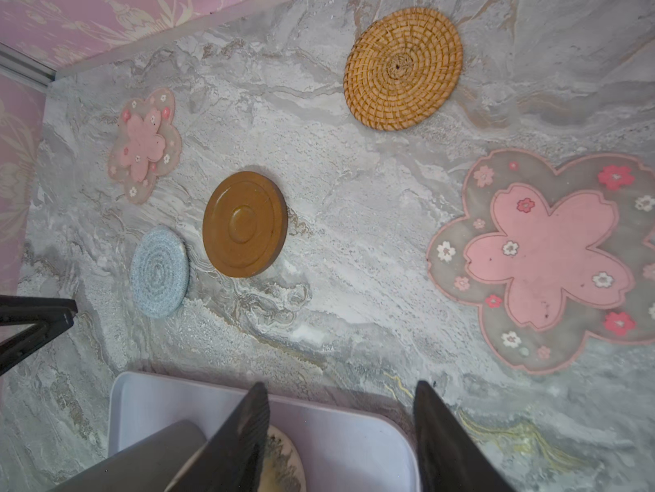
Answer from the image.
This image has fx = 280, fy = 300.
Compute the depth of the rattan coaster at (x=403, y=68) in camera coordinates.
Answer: 24.5 centimetres.
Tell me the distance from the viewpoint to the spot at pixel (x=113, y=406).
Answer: 36.7 centimetres.
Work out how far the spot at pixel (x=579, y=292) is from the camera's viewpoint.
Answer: 18.4 centimetres.
